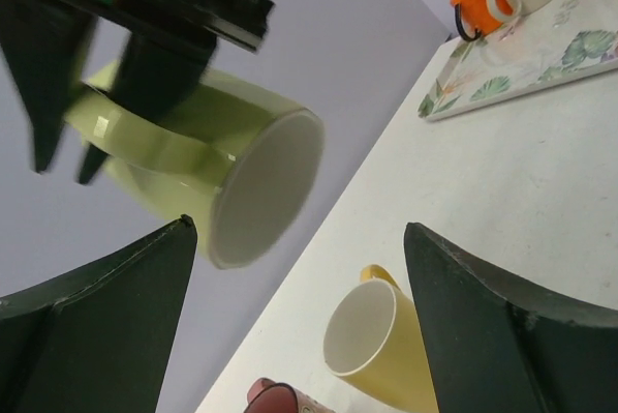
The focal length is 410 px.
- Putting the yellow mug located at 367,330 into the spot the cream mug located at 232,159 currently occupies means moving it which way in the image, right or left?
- left
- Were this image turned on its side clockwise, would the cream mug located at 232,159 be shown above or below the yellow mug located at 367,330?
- above
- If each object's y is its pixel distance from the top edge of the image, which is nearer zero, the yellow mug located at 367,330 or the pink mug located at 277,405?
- the yellow mug
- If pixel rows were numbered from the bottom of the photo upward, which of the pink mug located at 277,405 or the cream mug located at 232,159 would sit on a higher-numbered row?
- the cream mug
